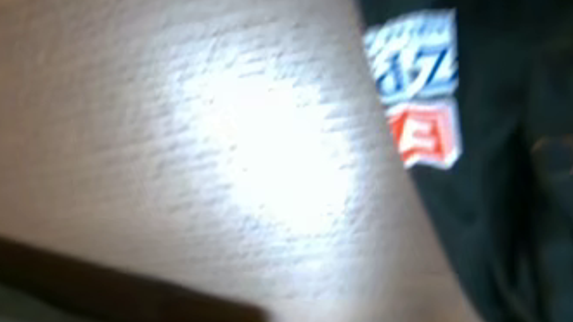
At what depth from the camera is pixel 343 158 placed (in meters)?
0.194

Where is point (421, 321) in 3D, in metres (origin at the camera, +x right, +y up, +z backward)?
(0.057, -0.069, -0.243)

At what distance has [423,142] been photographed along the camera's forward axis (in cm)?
18.2

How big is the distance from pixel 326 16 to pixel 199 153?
2.52 inches

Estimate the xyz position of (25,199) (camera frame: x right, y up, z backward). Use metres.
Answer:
(-0.103, -0.015, -0.211)

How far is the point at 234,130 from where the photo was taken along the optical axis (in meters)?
0.188

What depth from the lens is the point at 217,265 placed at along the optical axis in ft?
0.747

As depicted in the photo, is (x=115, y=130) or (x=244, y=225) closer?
(x=115, y=130)

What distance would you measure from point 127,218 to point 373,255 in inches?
3.81

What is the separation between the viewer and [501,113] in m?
0.161

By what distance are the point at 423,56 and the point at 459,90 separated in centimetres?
1.4

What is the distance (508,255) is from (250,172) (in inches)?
3.70

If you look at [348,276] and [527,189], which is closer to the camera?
[527,189]

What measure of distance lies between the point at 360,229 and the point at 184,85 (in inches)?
3.35

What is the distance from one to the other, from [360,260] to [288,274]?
0.099 ft

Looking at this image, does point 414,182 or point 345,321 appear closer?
point 414,182

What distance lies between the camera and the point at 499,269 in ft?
0.679

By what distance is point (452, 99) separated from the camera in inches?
6.59

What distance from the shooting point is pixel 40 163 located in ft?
0.656

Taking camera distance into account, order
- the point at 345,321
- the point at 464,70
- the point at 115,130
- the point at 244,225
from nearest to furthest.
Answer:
the point at 464,70
the point at 115,130
the point at 244,225
the point at 345,321

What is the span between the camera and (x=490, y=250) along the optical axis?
0.660 feet

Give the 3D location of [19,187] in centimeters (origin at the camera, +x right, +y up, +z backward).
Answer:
(-10.3, -1.0, -20.7)

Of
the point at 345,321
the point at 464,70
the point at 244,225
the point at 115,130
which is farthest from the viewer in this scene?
the point at 345,321
